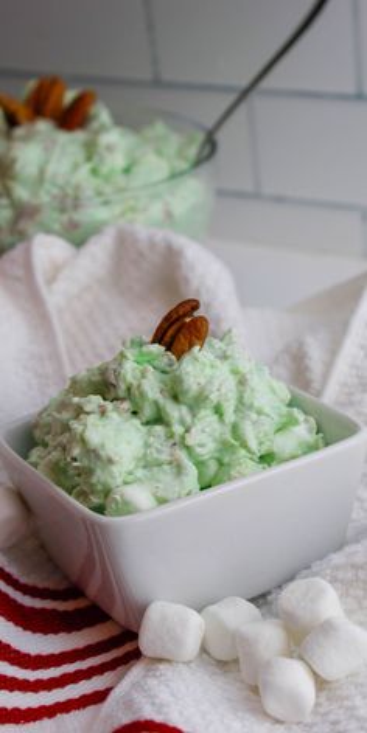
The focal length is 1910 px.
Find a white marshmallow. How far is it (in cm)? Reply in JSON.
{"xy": [260, 646], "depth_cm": 62.3}
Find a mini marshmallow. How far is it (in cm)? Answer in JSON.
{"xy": [286, 690], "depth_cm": 60.1}
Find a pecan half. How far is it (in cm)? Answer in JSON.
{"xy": [182, 328], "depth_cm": 68.2}
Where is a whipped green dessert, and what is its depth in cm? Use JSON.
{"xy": [168, 426], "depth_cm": 65.2}
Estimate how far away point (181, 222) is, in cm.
93.4
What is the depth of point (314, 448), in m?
0.675
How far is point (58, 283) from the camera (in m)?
0.834
